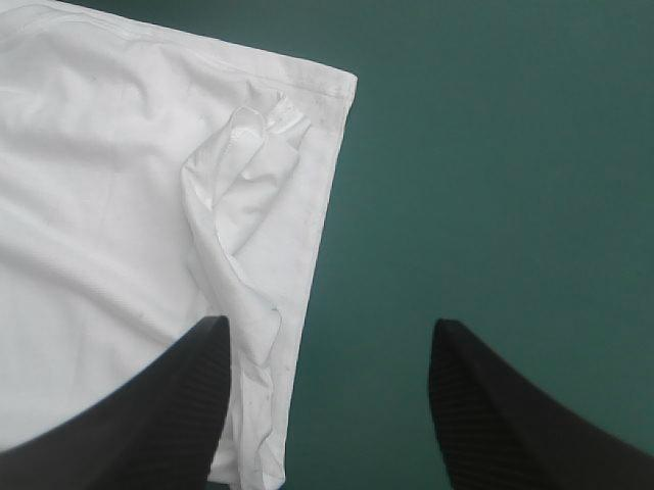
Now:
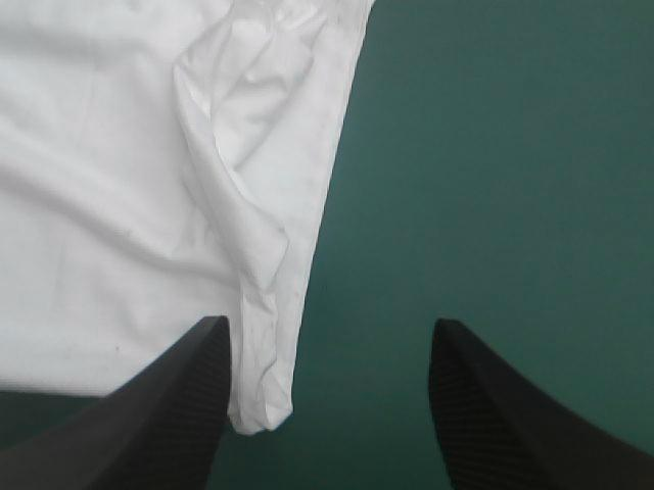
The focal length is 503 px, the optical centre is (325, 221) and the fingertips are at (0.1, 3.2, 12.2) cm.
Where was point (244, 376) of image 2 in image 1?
[244, 447]
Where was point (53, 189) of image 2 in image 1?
[75, 276]
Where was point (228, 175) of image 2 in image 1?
[228, 261]
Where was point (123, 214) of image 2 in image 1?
[135, 298]
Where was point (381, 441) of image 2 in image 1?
out of view
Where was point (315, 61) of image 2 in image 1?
[301, 158]
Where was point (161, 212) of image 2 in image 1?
[169, 296]
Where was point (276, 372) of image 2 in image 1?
[271, 443]
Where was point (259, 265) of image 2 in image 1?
[256, 343]
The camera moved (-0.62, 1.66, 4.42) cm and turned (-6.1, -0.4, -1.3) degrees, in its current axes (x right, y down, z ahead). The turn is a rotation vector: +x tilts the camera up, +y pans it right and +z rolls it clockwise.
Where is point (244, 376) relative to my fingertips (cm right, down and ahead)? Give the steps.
Same point in image 1: (244, 447)
Lens distortion: small
Without the rotation = (244, 447) rotated by (6.1, 0.4, 1.3) degrees = (246, 383)
Shift in y = 383 - 376 = 7 px, too small to triangulate
Depth by eye ≈ 29.2 cm
Right of the camera = (x - centre x) × depth / focal length = (244 - 325) × 29.2 / 503 = -4.7 cm
Down from the camera = (y - centre y) × depth / focal length = (376 - 221) × 29.2 / 503 = 9.0 cm
From the fingertips = (right, down, depth) - fingertips = (-4.7, 9.0, 29.2) - (0.1, 3.2, 12.2) = (-4.8, 5.8, 17.0) cm
Between the fingers? no
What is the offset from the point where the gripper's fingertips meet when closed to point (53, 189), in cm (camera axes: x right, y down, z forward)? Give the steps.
Same point in image 1: (75, 276)
Lens distortion: small
Without the rotation = (75, 276) rotated by (6.1, 0.4, 1.3) degrees = (80, 217)
Shift in y = 217 - 189 = 28 px
Pixels from centre = 217 - 221 = -4 px
Depth = (focal length × move down - pixels from centre × move ahead) / shift = (503 × 1.66 - (-4) × 4.42) / 28 = (834.98 - (-17.68)) / 28 = 852.66 / 28 = 30.5 cm
Right of the camera ≈ -16.3 cm
Down from the camera ≈ -1.9 cm
From the fingertips = (right, down, depth) - fingertips = (-16.3, -1.9, 30.5) - (0.1, 3.2, 12.2) = (-16.4, -5.1, 18.3) cm
Between the fingers? no
